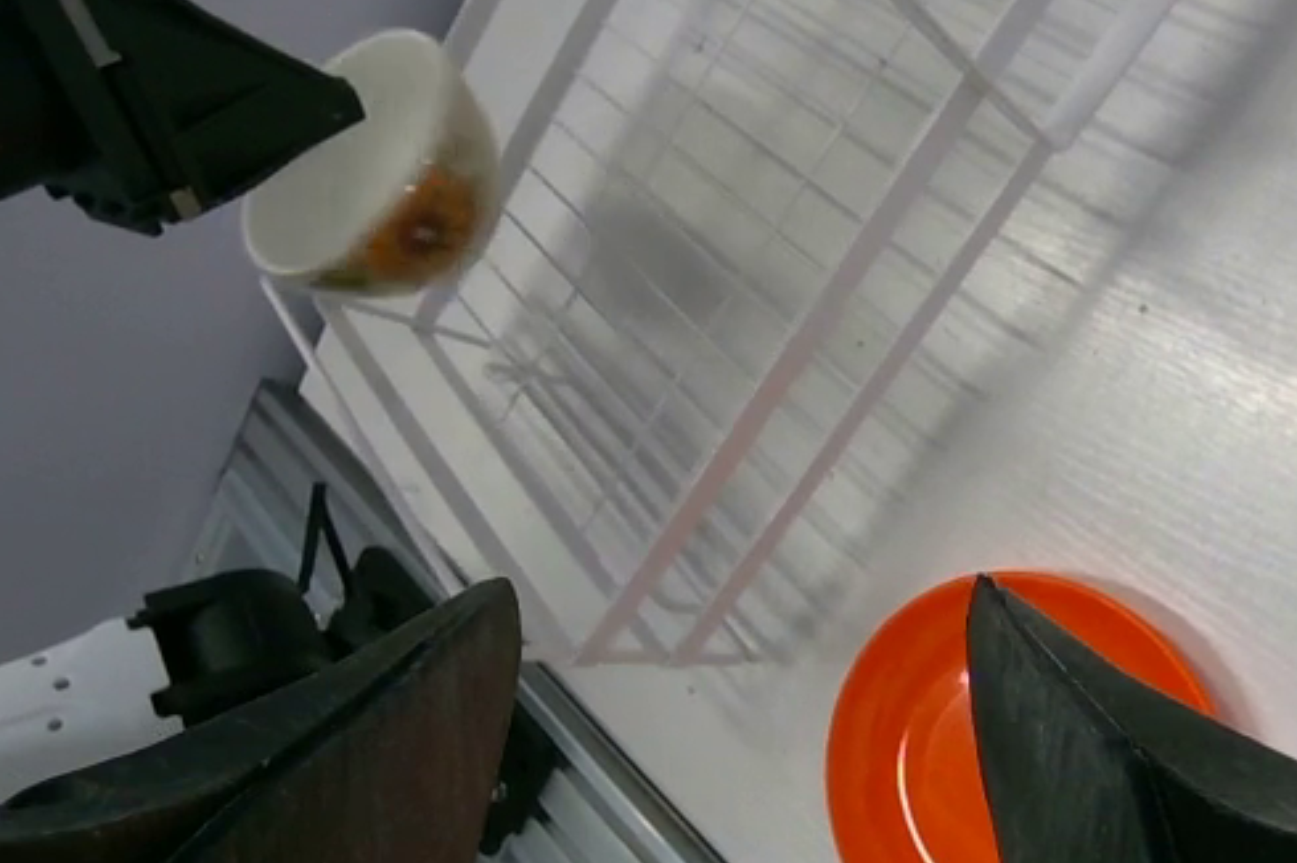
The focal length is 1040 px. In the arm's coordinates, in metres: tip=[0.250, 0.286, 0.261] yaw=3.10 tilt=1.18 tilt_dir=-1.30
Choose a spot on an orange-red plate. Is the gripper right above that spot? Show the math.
Orange-red plate: pixel (909, 814)
Where the gripper would land: (1215, 651)
Error right in the image ≈ -0.114 m
Error up in the image ≈ -0.059 m
Image right, in the arm's axes = (cos(yaw), sin(yaw)) = (cos(3.10), sin(3.10)) = (-0.999, 0.042)
Image up, in the arm's axes = (-sin(yaw), cos(yaw)) = (-0.042, -0.999)
Move = error right × image right + error up × image up = -0.114 × (-0.999, 0.042) + (-0.059) × (-0.042, -0.999) = (0.116, 0.054) m
Target = tip + move = (0.250, 0.286) + (0.116, 0.054) = (0.366, 0.340) m
Length of the move = √(0.116² + 0.054²) = 0.128 m
Lined up (within 0.02 m)? 0.128 ≥ 0.02, so no
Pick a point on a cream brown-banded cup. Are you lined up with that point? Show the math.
Cream brown-banded cup: pixel (379, 210)
Where the gripper would land: (1215, 651)
Error right in the image ≈ -0.232 m
Error up in the image ≈ 0.159 m
Image right, in the arm's axes = (cos(yaw), sin(yaw)) = (cos(3.10), sin(3.10)) = (-0.999, 0.042)
Image up, in the arm's axes = (-sin(yaw), cos(yaw)) = (-0.042, -0.999)
Move = error right × image right + error up × image up = -0.232 × (-0.999, 0.042) + 0.159 × (-0.042, -0.999) = (0.225, -0.169) m
Target = tip + move = (0.250, 0.286) + (0.225, -0.169) = (0.475, 0.117) m
Length of the move = √(0.225² + (-0.169)²) = 0.281 m
Lined up (within 0.02 m)? 0.281 ≥ 0.02, so no
